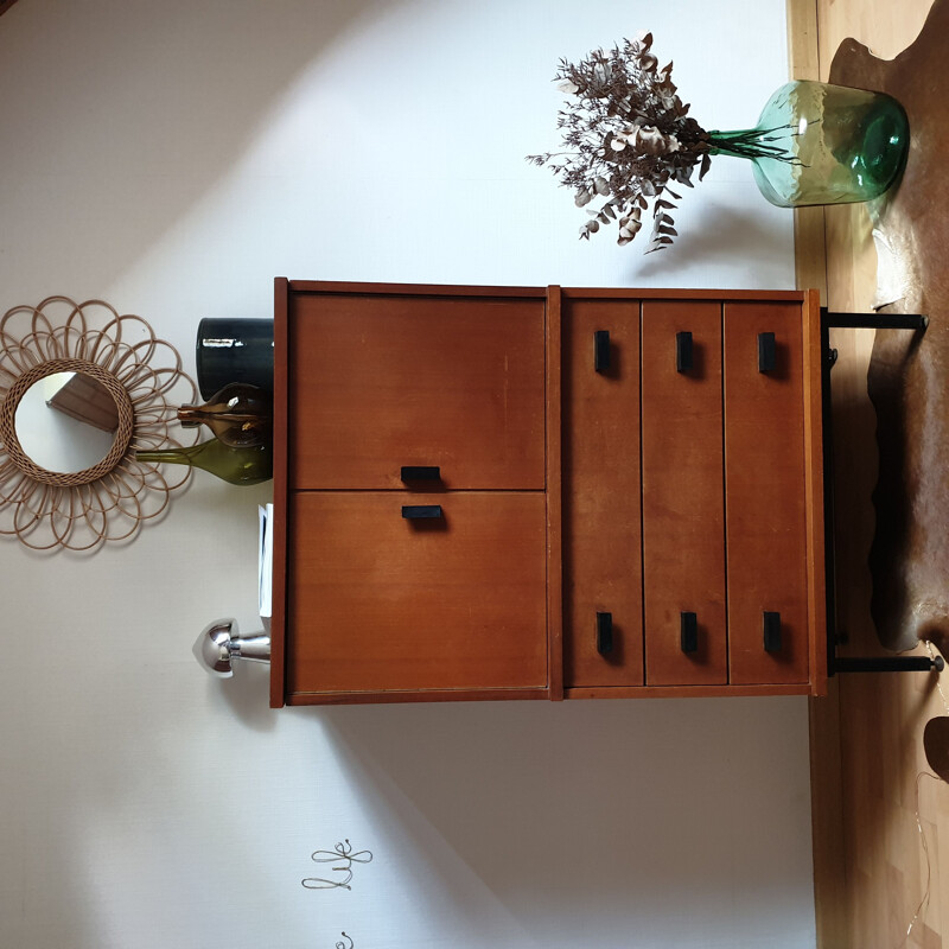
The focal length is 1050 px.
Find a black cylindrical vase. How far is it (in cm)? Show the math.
Pixel: (234, 352)
Edge pixels: (196, 361), (273, 344)
Size in pixels = √((273 − 196)² + (361 − 344)²) = 79 px
Real size ≈ 15.3 cm
Depth = focal length × real size ÷ size in pixels = 1050 × 15.3 ÷ 79 = 203.4 cm
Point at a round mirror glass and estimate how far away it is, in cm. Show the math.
Pixel: (67, 422)
Edge pixels: (20, 445), (114, 400)
Size in pixels = √((114 − 20)² + (445 − 400)²) = 104 px
Real size ≈ 21.1 cm
Depth = focal length × real size ÷ size in pixels = 1050 × 21.1 ÷ 104 = 213.0 cm
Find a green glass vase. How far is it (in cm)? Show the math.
Pixel: (822, 145)
Edge pixels: (711, 152), (908, 138)
Size in pixels = √((908 − 711)² + (152 − 138)²) = 197 px
Real size ≈ 37.8 cm
Depth = focal length × real size ÷ size in pixels = 1050 × 37.8 ÷ 197 = 201.5 cm
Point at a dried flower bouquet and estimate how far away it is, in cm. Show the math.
Pixel: (636, 140)
Edge pixels: (555, 78), (690, 183)
Size in pixels = √((690 − 555)² + (183 − 78)²) = 171 px
Real size ≈ 33.1 cm
Depth = focal length × real size ÷ size in pixels = 1050 × 33.1 ÷ 171 = 203.2 cm
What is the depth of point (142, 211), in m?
2.19
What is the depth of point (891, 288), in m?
2.02
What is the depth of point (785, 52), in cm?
227.2
